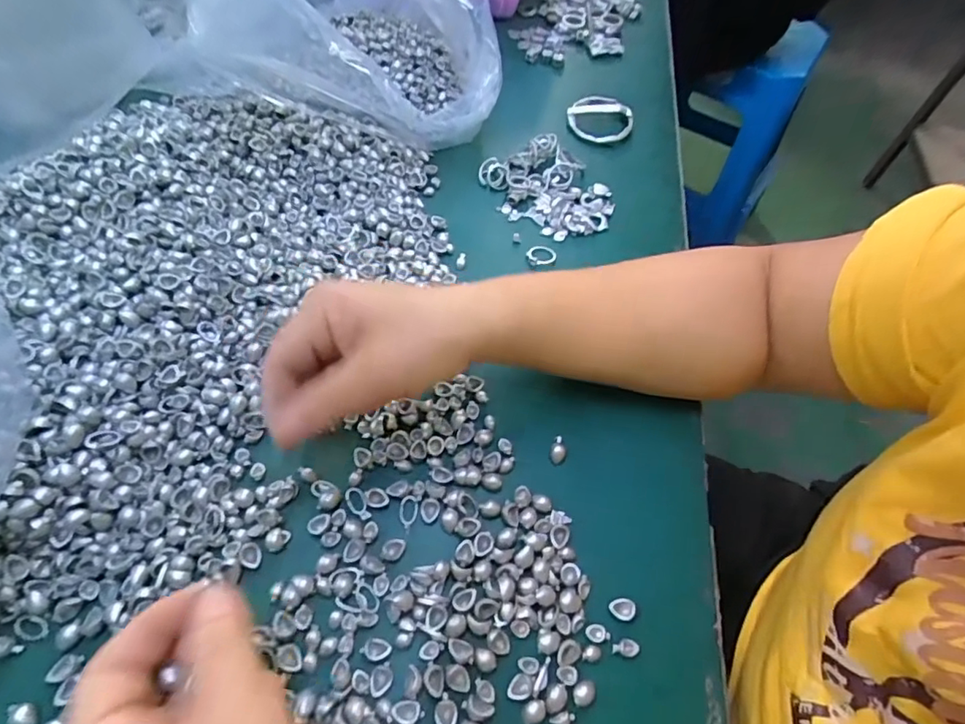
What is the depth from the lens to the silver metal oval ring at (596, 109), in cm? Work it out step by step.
Opposite edges: (566, 120), (634, 120)
True size across the line of sight ~ 6.2 cm
Size in the image = 634 - 566 = 68 px
Focal length ~ 530 px
Depth = focal length * true size / size in the image = 530 * 6.2 / 68 = 48.3 cm
